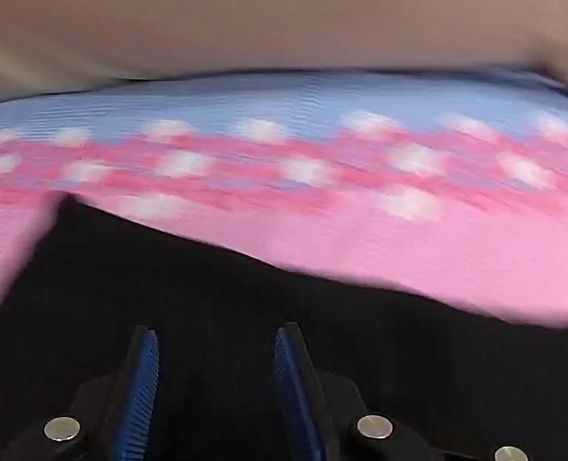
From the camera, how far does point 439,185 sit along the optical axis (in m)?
0.367

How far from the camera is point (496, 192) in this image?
0.358 metres

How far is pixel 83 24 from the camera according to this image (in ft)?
1.263

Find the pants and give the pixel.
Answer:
[362,335]

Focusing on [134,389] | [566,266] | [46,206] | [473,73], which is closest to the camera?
[134,389]

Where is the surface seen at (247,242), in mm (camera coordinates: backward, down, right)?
(-324, 8, -26)

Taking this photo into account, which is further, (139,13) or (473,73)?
(473,73)

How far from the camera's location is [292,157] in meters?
0.397

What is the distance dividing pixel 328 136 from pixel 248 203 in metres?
0.115

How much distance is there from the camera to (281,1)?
1.176 ft

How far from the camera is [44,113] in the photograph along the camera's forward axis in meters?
0.479

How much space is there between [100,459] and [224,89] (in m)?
0.461

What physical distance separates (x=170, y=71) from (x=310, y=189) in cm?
21.7

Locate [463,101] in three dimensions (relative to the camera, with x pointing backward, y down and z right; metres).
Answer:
(-0.451, -0.134, 0.194)

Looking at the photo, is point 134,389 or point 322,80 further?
point 322,80

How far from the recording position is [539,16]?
359 millimetres

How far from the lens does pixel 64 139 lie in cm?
43.7

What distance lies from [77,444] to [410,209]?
1.035ft
